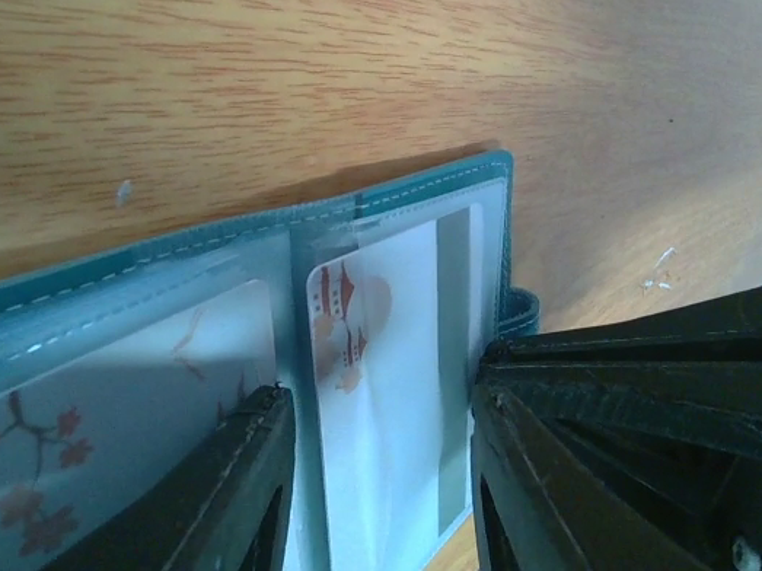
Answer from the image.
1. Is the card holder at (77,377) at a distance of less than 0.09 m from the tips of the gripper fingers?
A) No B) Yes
B
